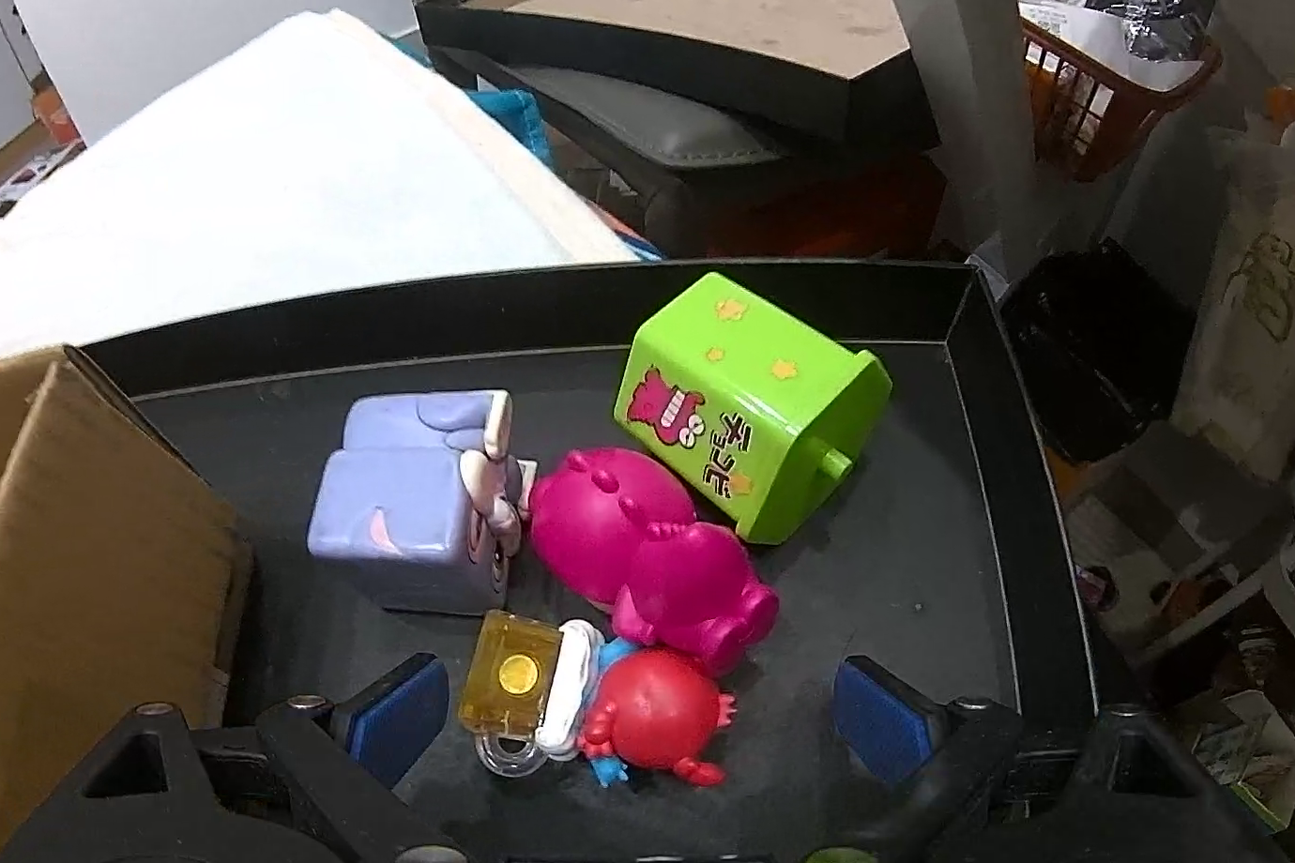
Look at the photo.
* **the red crab toy at column 657, row 707 z-depth:** 14 cm
* **depth order the black tray at column 934, row 568 vs the magenta toy at column 616, row 525 - farther:** The black tray
* **the magenta toy at column 616, row 525 breadth:** 3 cm
